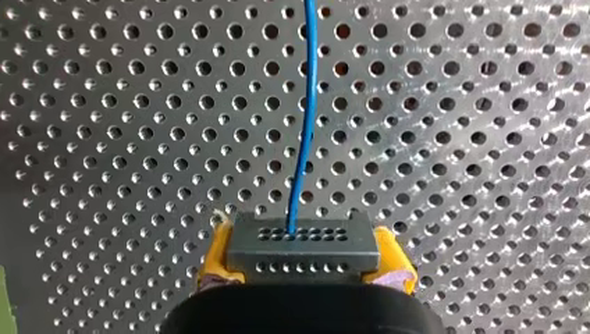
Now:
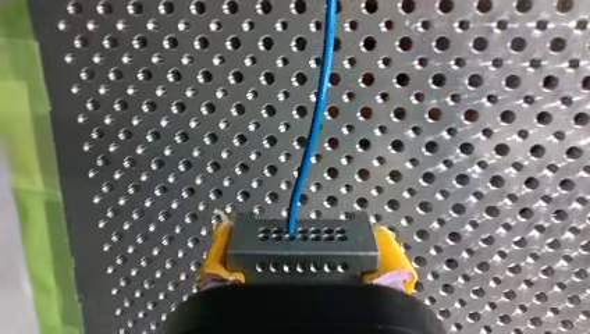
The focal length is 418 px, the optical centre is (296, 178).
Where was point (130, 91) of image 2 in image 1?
[87, 86]
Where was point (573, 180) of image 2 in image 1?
[549, 166]
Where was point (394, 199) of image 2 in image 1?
[371, 192]
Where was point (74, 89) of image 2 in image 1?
[25, 84]
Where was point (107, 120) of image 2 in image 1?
[63, 116]
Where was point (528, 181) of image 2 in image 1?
[504, 169]
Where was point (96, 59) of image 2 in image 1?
[50, 51]
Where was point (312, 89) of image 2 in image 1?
[284, 80]
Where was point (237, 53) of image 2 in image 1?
[202, 42]
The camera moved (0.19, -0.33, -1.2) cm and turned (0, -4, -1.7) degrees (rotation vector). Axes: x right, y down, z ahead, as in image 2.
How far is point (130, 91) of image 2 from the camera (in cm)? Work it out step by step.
Same point in image 1: (87, 86)
Lens distortion: small
With the camera's turn undone = (87, 86) rotated by (0, 4, 1.7) degrees = (125, 83)
Disparity in y = 83 - 91 = -8 px, too small to triangulate
Estimated depth ≈ 27.6 cm
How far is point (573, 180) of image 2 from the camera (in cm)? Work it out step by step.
Same point in image 1: (549, 166)
Lens distortion: small
With the camera's turn undone = (549, 166) rotated by (0, 4, 1.7) degrees = (591, 174)
Disparity in x = 591 - 573 = 18 px
Pixels from centre = 591 - 296 = 295 px
Depth = (focal length × move right - pixels from centre × move ahead) / disparity = (418 × 0.19 - 295 × (-1.2)) / 18 = (79.42 - (-354)) / 18 = 433.42 / 18 = 24.1 cm
